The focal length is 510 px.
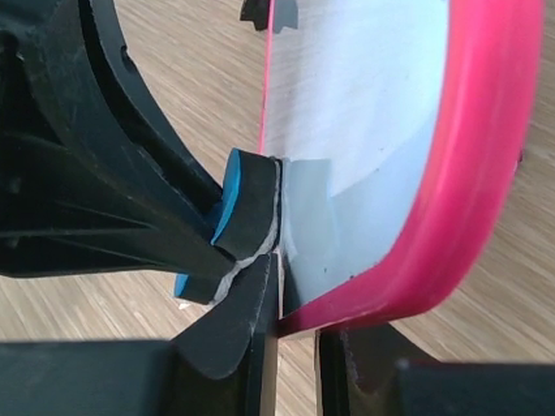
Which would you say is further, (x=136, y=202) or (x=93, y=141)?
(x=136, y=202)

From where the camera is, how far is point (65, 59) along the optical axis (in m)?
0.112

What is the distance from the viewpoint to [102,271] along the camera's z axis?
179 millimetres

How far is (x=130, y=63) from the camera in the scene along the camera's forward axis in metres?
0.157

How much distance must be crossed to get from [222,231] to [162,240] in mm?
22

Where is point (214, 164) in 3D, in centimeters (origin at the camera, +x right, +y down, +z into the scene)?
(-4.5, -3.1, 37.6)

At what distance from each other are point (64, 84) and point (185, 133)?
0.955ft

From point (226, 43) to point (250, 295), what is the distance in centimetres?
33.2

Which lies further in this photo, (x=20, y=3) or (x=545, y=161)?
(x=545, y=161)

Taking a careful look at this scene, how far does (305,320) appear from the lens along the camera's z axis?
0.325ft

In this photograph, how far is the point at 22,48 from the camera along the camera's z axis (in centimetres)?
9.9

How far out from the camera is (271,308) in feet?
0.356

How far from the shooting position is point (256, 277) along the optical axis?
123 mm

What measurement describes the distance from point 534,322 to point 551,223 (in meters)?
0.050

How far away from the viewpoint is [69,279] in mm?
422

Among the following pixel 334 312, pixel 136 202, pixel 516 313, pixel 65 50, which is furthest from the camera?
pixel 516 313

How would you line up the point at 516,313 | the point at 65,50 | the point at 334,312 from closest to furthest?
1. the point at 334,312
2. the point at 65,50
3. the point at 516,313

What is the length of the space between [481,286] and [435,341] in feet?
0.121

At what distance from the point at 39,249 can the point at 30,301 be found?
31.1cm

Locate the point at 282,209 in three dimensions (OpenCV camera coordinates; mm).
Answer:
(2, 0, 167)

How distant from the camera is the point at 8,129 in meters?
0.122

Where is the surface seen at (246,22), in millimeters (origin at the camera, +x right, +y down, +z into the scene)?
(-23, -144, 400)
